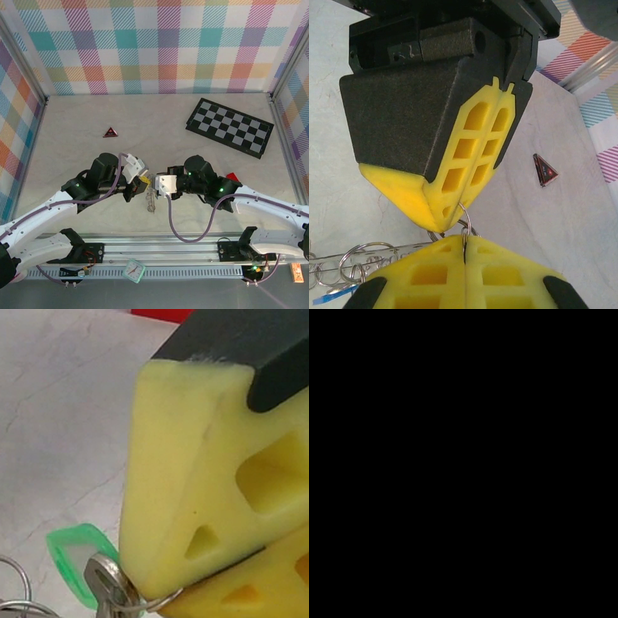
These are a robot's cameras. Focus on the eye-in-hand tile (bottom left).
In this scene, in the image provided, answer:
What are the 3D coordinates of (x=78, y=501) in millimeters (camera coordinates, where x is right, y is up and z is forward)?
(-47, -24, 303)

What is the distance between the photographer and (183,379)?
72mm

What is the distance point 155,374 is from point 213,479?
23mm

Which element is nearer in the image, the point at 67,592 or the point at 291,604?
the point at 291,604

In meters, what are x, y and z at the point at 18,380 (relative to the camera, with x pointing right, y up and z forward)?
(-0.096, 0.058, 0.344)

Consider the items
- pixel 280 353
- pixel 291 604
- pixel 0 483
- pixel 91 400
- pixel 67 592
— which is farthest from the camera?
pixel 91 400

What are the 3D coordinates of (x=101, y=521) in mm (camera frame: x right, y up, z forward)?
(-33, -36, 300)

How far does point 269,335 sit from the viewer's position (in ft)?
0.22

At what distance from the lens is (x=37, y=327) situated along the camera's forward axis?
1.240ft

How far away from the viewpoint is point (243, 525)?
0.236 ft

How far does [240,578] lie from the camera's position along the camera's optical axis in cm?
7.7

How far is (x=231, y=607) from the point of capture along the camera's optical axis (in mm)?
80

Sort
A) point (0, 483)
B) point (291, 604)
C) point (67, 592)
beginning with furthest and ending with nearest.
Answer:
point (0, 483) → point (67, 592) → point (291, 604)

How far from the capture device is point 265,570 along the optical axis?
0.253ft

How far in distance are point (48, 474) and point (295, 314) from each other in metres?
0.26

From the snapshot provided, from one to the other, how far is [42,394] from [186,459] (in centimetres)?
29.0

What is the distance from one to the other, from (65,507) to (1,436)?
6.4cm

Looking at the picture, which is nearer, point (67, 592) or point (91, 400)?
point (67, 592)

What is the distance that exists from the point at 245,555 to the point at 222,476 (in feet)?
0.05

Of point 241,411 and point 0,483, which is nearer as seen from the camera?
point 241,411

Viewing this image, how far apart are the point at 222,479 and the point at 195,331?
0.03 meters

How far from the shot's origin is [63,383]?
1.158 feet

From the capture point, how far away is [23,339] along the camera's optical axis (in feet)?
1.20
